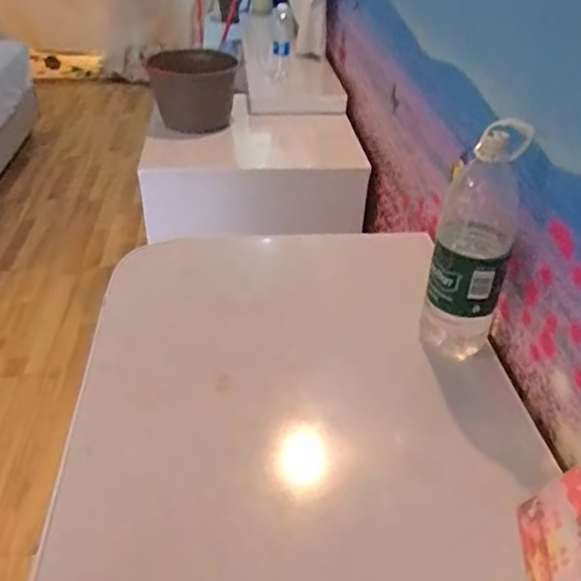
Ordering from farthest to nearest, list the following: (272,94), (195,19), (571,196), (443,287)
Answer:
(195,19)
(272,94)
(443,287)
(571,196)

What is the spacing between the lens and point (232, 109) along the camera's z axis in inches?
50.66

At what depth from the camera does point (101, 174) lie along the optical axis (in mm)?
2021

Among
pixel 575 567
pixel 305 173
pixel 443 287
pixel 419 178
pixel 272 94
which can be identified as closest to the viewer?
pixel 575 567

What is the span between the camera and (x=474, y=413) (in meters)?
0.737

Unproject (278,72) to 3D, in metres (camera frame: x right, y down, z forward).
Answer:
(-0.028, -0.498, 1.340)

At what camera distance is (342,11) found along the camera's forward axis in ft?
4.334

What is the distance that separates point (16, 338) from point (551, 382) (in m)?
1.300

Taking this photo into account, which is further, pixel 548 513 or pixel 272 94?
pixel 272 94

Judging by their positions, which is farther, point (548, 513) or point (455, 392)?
point (455, 392)

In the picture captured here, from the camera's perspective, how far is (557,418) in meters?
0.673

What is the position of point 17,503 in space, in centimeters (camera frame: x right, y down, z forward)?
(-56.1, 43.8, 120.3)

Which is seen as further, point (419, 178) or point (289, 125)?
point (289, 125)

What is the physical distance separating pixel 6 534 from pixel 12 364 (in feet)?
1.418

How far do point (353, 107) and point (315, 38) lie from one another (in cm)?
27.2

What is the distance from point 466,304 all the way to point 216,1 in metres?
1.686

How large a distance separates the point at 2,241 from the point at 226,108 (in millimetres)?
926

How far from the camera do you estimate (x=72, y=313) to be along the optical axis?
1523 mm

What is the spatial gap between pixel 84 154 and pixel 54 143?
99mm

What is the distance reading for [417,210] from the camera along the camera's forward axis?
103.2 cm

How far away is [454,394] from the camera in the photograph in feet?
2.516

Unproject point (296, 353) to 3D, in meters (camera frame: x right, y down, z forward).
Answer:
(0.007, 0.082, 0.764)

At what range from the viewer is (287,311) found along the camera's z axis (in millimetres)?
823
